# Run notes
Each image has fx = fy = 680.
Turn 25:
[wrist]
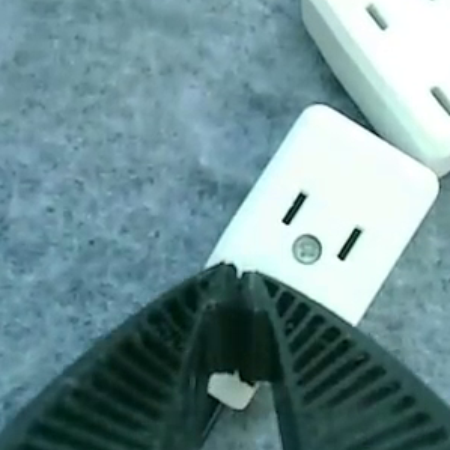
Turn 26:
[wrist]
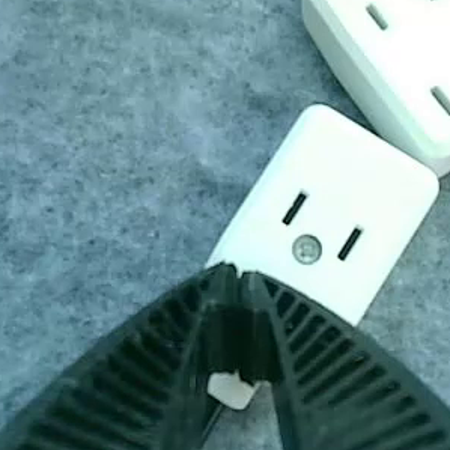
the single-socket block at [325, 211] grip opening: 3 cm
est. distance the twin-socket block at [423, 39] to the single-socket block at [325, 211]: 4 cm
